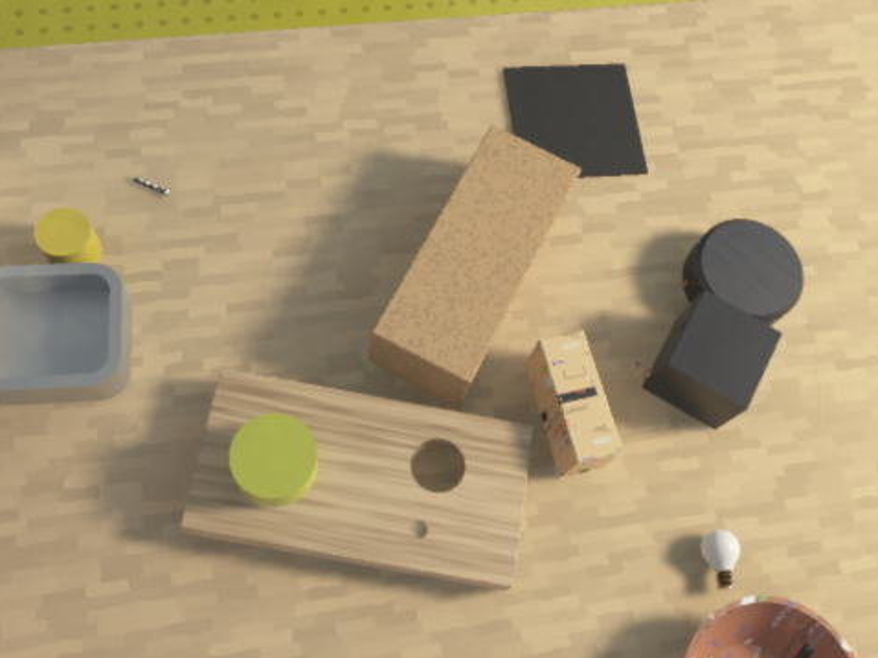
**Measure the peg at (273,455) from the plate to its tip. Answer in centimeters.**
About 3.0cm

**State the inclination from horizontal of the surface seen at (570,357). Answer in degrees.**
About 0 deg

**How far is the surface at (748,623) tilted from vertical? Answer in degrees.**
About 36 deg

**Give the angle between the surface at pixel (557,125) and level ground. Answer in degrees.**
About 0 deg

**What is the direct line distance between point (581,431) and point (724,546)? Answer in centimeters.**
About 12.7cm

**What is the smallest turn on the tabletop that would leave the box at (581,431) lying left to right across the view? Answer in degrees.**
About 75 deg

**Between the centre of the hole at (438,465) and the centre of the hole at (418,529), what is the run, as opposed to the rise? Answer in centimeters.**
About 4.5cm

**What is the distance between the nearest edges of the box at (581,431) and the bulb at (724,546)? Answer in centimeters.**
About 8.2cm

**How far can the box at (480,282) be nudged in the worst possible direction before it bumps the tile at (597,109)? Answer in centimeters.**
About 0.5cm

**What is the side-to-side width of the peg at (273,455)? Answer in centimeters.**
About 5.4cm

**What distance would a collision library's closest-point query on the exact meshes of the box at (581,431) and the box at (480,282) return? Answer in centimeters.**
About 2.8cm

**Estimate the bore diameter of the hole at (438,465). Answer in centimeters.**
About 3.7cm

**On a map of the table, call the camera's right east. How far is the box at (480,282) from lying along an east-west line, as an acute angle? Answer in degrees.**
About 63 deg

